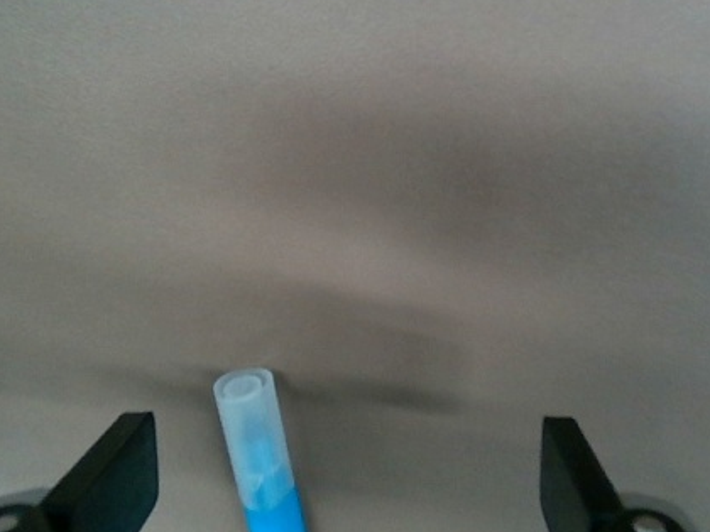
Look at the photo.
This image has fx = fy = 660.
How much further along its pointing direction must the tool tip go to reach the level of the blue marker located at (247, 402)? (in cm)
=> 0.6 cm
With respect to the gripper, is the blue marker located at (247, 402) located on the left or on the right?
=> left
